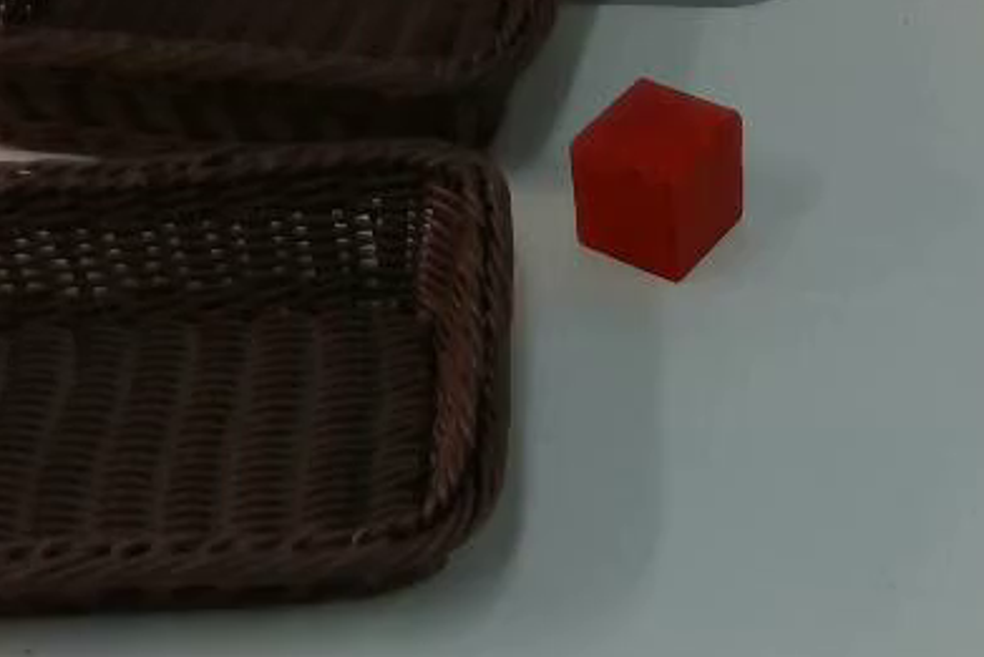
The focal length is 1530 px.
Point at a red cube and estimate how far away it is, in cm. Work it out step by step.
Pixel: (658, 167)
Edges: (571, 149), (740, 208)
Size in the image = sqrt((740 - 571)^2 + (208 - 149)^2) = 179 px
True size ≈ 7.2 cm
Depth = focal length * true size / size in the image = 1530 * 7.2 / 179 = 61.5 cm
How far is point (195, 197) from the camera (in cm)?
55.2
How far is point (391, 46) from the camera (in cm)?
68.0
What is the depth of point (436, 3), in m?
0.702
